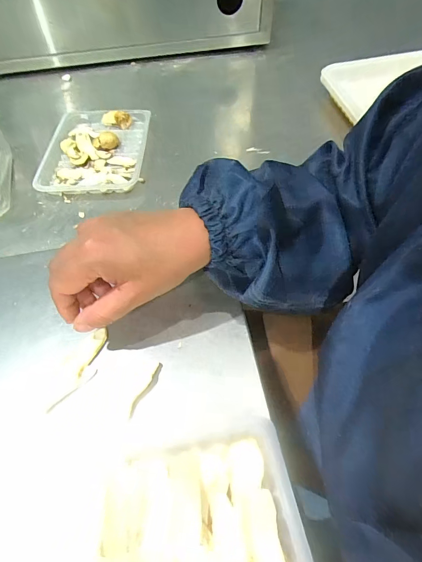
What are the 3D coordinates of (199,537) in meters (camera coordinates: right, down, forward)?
(-0.007, 0.162, 0.207)

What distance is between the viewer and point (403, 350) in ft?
0.62

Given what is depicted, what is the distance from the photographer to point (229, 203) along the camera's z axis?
25.3 centimetres

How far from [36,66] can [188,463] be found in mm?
710

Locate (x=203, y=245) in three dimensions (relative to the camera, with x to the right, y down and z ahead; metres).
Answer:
(-0.006, -0.028, 0.252)

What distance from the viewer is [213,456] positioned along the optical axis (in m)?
0.24

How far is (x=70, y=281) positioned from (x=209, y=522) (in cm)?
19.4

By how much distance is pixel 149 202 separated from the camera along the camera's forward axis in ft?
1.39

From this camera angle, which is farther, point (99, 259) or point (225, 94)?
point (225, 94)

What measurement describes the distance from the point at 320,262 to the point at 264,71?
0.46m

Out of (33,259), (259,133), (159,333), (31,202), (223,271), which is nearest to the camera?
(223,271)

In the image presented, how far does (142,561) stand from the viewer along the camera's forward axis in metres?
0.20

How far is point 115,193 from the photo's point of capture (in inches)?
16.81

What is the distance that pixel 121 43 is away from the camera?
1.962 ft

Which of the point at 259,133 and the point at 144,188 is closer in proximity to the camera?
the point at 144,188

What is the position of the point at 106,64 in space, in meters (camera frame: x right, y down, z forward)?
(-0.198, -0.410, 0.622)

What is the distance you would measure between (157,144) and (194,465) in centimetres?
41.2

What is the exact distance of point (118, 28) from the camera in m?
0.58

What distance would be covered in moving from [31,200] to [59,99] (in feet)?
1.16

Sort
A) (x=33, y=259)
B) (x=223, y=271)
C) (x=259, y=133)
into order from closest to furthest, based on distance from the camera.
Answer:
(x=223, y=271) → (x=33, y=259) → (x=259, y=133)

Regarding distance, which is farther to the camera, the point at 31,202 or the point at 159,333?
the point at 31,202

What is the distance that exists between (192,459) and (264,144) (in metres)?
0.41

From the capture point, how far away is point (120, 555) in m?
0.20
